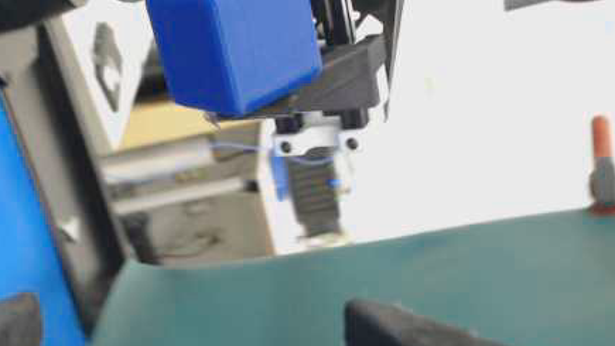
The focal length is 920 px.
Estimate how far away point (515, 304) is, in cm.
77.8
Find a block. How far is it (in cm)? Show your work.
Location: (235, 34)
Opposite edges: (163, 61), (313, 21)
Size in pixels = √((313 − 163)² + (61 − 21)²) = 155 px
True size ≈ 5.1 cm
Distance from the camera = focal length × true size ÷ size in pixels = 920 × 5.1 ÷ 155 = 30.3 cm
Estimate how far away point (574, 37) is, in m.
2.854
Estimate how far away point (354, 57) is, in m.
0.336
